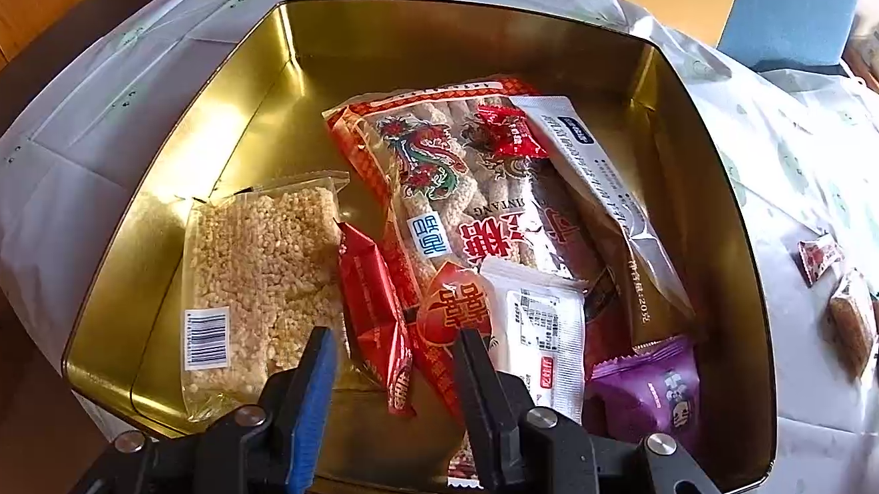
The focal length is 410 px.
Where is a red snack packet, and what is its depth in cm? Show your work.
Location: (379, 341)
Edge pixels: (347, 324), (402, 315)
Apparent size = sqrt((402 - 347)**2 + (324 - 315)**2) = 56 px
True size ~ 2.1 cm
Depth = focal length * true size / apparent size = 410 * 2.1 / 56 = 15.4 cm
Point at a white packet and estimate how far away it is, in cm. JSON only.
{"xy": [535, 307], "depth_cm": 15.2}
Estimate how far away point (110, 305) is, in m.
0.143
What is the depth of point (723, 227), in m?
0.152
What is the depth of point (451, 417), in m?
0.151
